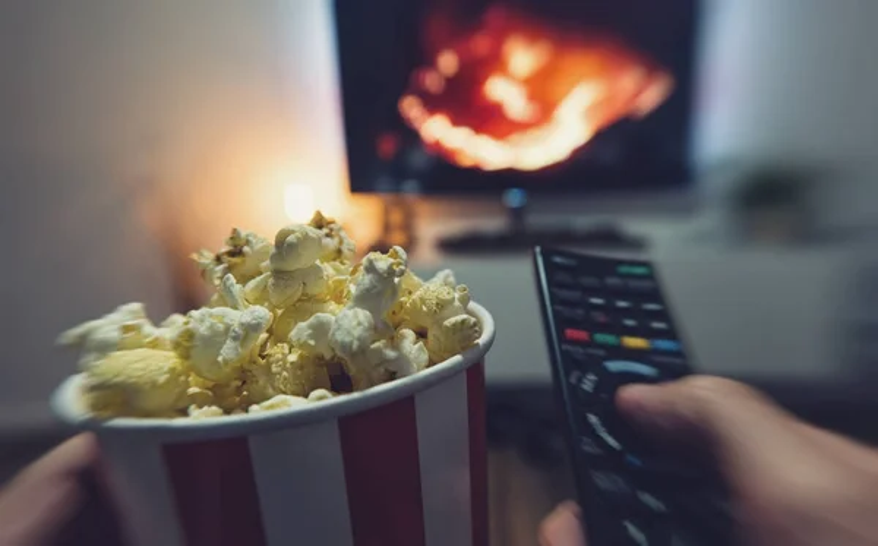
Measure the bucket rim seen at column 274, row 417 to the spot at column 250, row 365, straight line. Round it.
4cm
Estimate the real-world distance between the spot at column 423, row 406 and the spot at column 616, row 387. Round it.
16cm
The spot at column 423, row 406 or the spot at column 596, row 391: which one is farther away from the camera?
the spot at column 596, row 391
